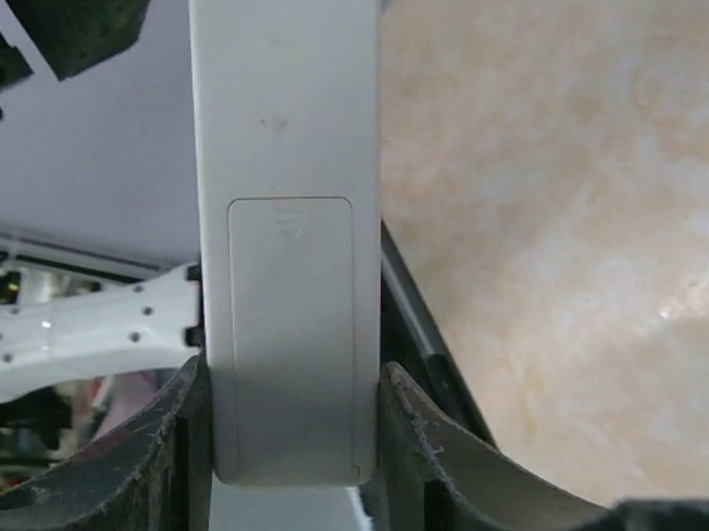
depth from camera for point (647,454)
That's 33.0 cm.
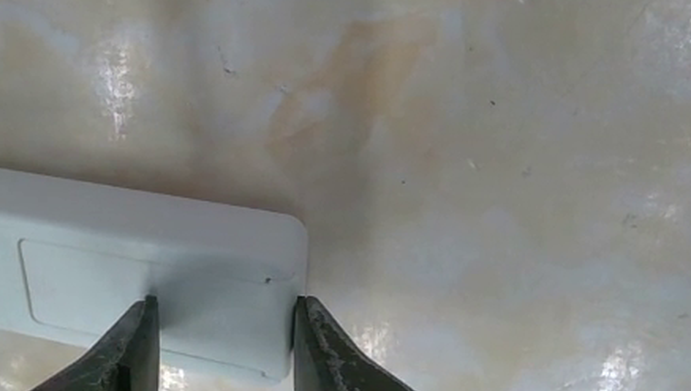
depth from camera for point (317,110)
That's 14.0 cm.
